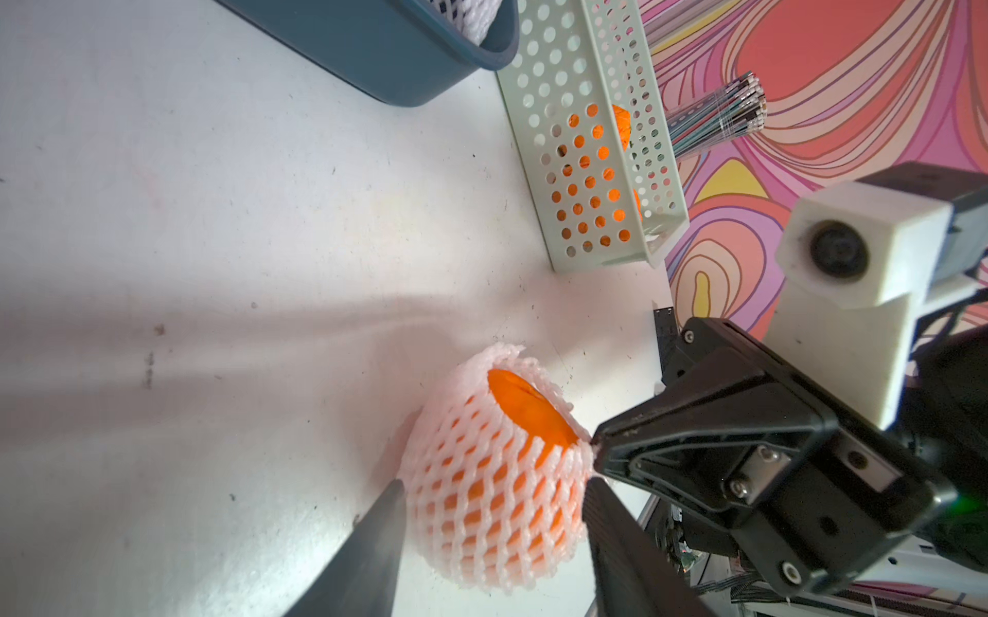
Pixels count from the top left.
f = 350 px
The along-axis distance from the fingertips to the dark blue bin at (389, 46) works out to 10.8 centimetres.
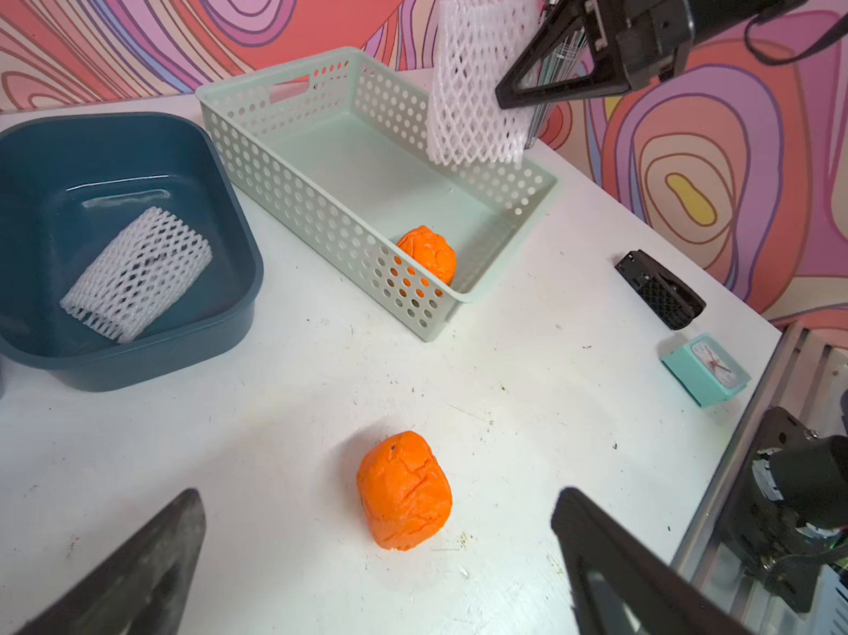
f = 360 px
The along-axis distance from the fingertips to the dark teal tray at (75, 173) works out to 29.9 centimetres.
